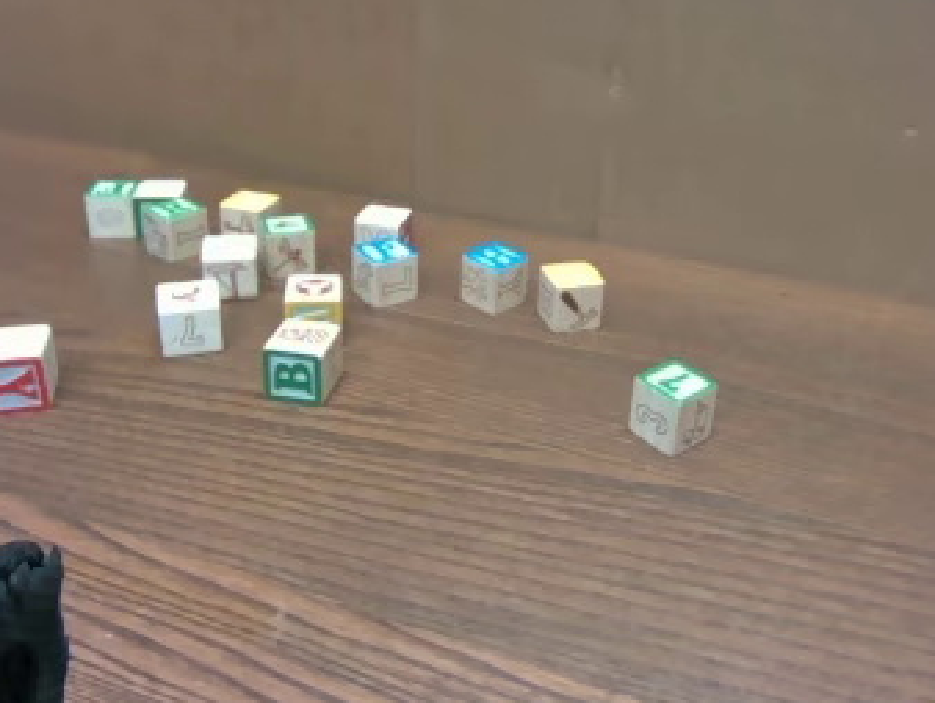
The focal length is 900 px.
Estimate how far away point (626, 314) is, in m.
0.553
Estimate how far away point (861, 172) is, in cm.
57.9
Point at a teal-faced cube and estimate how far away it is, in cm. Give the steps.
Position in the image: (496, 264)
Opposite edges: (495, 242), (495, 314)
Span in pixels = 314 - 242 = 72 px
Real span ~ 4.3 cm
Distance = focal length * real span / span in pixels = 900 * 4.3 / 72 = 53.8 cm
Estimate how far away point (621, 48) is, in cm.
60.1
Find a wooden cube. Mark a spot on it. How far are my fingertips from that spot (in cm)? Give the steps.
Where the fingertips would meet: pixel (532, 594), depth ~ 9.5 cm
Wooden cube: pixel (305, 350), depth ~ 43.4 cm
Ahead = object depth - fingertip depth = 43.4 - 9.5 = 33.9 cm
Right of the fingertips ~ -11.0 cm
Down from the fingertips ~ 0.6 cm
Distance = sqrt(ahead**2 + right**2 + down**2) = sqrt(33.9**2 + (-11.0)**2 + 0.6**2) = 35.6 cm
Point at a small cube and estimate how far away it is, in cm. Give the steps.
Position in the image: (17, 350)
Opposite edges: (10, 329), (18, 411)
Span in pixels = sqrt((18 - 10)**2 + (411 - 329)**2) = 82 px
Real span ~ 3.9 cm
Distance = focal length * real span / span in pixels = 900 * 3.9 / 82 = 42.8 cm
